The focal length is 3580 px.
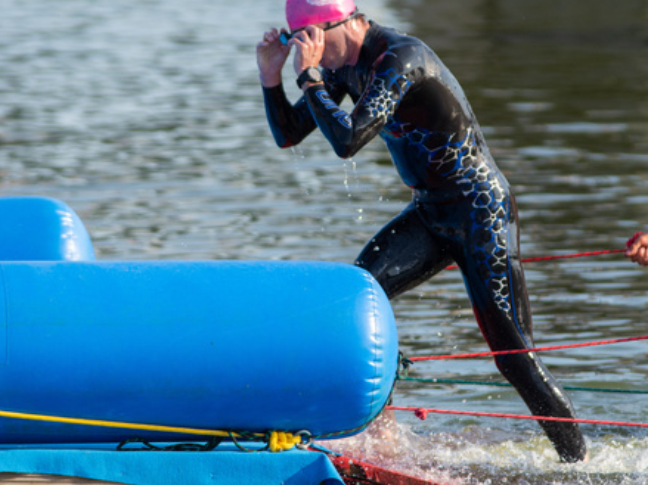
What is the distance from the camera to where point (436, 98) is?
12842 millimetres

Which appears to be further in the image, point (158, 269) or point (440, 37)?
point (440, 37)

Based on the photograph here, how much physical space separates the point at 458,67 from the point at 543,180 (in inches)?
378

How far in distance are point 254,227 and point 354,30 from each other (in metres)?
8.65

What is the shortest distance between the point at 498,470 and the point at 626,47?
22210 millimetres

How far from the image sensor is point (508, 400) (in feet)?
50.8

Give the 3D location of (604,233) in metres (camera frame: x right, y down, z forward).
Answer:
(1.64, -0.05, 20.97)

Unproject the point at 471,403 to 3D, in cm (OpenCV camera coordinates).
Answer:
(63, 69, 1539)

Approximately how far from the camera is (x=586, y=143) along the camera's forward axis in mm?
26603

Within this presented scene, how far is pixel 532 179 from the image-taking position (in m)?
24.2

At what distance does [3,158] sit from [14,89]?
6.34 m

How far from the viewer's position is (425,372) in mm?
16243

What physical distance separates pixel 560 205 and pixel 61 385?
11.2 metres

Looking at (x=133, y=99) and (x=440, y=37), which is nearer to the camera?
(x=133, y=99)

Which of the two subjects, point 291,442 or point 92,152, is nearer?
point 291,442

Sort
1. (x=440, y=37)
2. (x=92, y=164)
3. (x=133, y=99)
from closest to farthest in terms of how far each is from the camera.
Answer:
(x=92, y=164) < (x=133, y=99) < (x=440, y=37)

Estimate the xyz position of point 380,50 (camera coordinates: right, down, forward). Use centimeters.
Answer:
(20, -69, 1279)

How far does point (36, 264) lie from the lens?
12.0 m

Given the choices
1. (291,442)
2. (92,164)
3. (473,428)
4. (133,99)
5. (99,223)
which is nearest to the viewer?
(291,442)

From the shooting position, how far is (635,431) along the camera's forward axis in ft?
47.5

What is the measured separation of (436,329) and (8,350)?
627cm

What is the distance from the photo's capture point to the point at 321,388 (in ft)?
38.2

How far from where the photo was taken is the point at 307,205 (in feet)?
74.7
